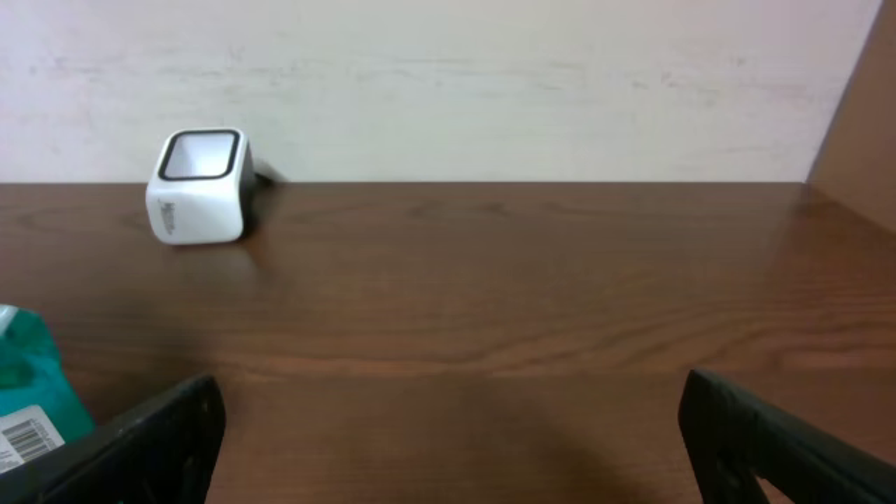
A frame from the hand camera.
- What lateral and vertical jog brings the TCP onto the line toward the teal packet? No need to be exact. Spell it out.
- Left six inches and down three inches
